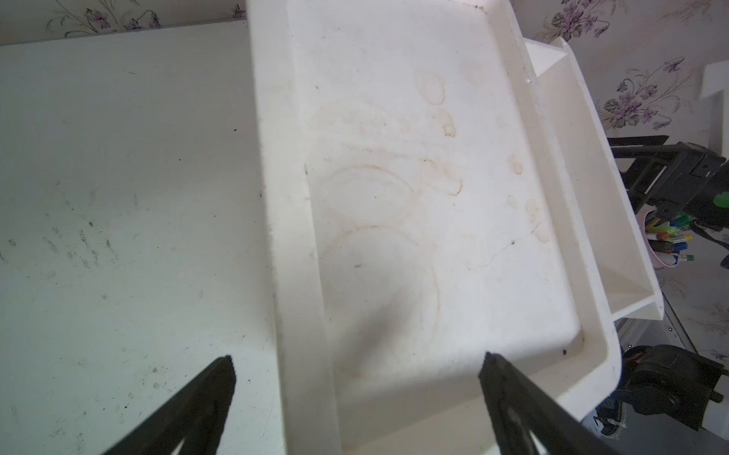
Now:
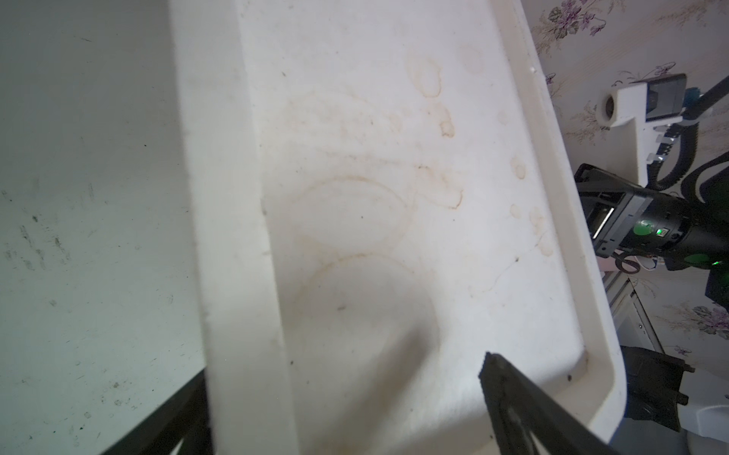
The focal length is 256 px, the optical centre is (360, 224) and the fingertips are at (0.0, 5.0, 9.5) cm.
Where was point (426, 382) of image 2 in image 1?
[427, 333]
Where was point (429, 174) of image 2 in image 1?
[433, 166]
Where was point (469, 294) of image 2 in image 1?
[466, 267]
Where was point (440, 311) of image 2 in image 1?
[441, 278]
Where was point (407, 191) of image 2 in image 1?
[414, 179]
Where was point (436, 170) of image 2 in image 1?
[439, 163]
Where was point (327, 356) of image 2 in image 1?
[346, 301]
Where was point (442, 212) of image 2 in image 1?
[443, 197]
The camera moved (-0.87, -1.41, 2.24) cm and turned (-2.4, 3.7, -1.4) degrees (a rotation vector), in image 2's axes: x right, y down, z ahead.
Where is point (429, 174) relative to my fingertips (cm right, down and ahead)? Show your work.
Match in image 1: (433, 166)
Lens distortion: small
Without the rotation = (433, 166) rotated by (2.4, -3.7, 1.4) degrees = (418, 157)
Shift in y = 157 - 174 = -17 px
Pixels from centre = 157 - 224 = -67 px
Depth = (focal length · move down - pixels from centre · move ahead) / shift = (256 · (-1.41) - (-67) · 2.24) / (-17) = (-360.96 - (-150.08)) / (-17) = -210.88 / (-17) = 12.4 cm
Right of the camera = (x - centre x) · depth / focal length = (429 - 360) · 12.4 / 256 = 3.3 cm
Down from the camera = (y - centre y) · depth / focal length = (174 - 224) · 12.4 / 256 = -2.4 cm
From the fingertips = (right, down, depth) - fingertips = (3.3, -2.4, 12.4) - (0.0, 5.0, 9.5) = (3.3, -7.4, 2.9) cm
Between the fingers? no
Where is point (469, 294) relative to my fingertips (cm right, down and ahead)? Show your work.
Match in image 1: (466, 267)
Lens distortion: small
Without the rotation = (466, 267) rotated by (2.4, -3.7, 1.4) degrees = (446, 257)
Shift in y = 257 - 294 = -37 px
Pixels from centre = 257 - 224 = 33 px
Depth = (focal length · move down - pixels from centre · move ahead) / shift = (256 · (-1.41) - 33 · 2.24) / (-37) = (-360.96 - 73.92) / (-37) = -434.88 / (-37) = 11.8 cm
Right of the camera ≈ 5.0 cm
Down from the camera ≈ 3.0 cm
From the fingertips = (right, down, depth) - fingertips = (5.0, 3.0, 11.8) - (0.0, 5.0, 9.5) = (5.0, -2.0, 2.3) cm
Between the fingers? no
